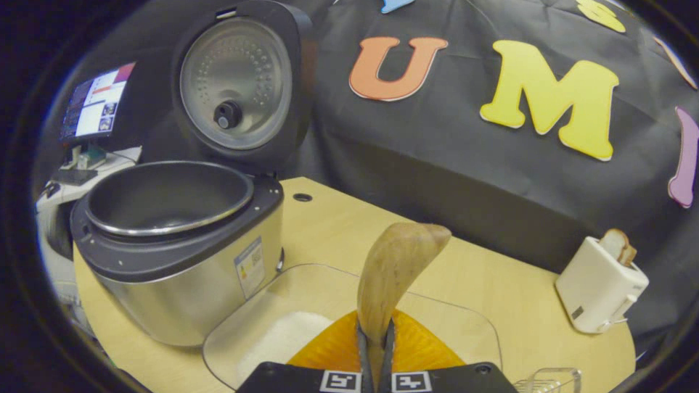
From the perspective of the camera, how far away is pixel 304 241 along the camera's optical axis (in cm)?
43.3

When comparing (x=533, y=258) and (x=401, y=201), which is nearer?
(x=533, y=258)

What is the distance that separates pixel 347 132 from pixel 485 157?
18.17 inches

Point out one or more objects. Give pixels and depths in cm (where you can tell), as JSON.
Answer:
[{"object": "open rice cooker", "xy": [180, 259], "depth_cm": 12.5}, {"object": "white toaster", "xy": [599, 286]}, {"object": "wire holder", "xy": [554, 391]}, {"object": "pale wooden table", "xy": [493, 289], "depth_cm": 35.0}]

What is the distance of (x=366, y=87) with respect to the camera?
737mm

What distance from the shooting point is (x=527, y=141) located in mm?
432

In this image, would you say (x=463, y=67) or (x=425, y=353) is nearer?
(x=425, y=353)

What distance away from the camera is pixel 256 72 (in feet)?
0.68

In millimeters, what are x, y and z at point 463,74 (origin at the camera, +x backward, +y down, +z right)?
(-529, -400, 299)

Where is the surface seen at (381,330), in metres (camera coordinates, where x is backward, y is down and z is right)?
(-0.103, 0.076, 0.015)

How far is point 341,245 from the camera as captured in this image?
444mm

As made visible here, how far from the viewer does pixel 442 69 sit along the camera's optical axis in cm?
56.8

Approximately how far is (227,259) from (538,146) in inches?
24.20

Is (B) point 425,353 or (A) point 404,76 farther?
(A) point 404,76

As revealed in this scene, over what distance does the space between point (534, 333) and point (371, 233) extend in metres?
0.41

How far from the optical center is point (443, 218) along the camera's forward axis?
616 mm

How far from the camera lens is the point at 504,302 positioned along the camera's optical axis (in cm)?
31.1

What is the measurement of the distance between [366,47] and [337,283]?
0.89 metres
